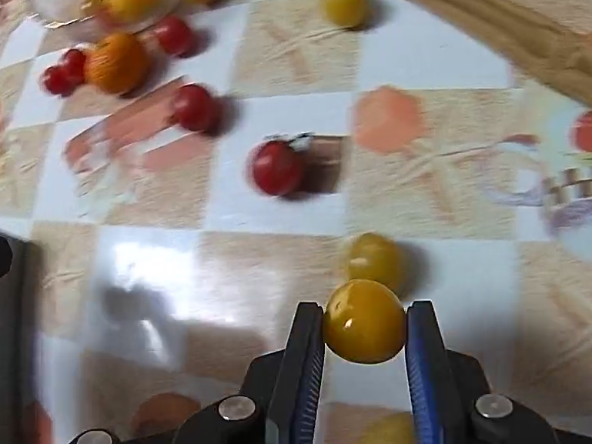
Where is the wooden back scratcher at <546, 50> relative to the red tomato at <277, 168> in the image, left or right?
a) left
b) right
b) right

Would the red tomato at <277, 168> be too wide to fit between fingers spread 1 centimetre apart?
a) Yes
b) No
a) Yes

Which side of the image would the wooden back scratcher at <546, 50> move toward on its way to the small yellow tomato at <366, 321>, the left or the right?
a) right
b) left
b) left

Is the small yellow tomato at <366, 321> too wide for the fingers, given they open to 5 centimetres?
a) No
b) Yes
a) No

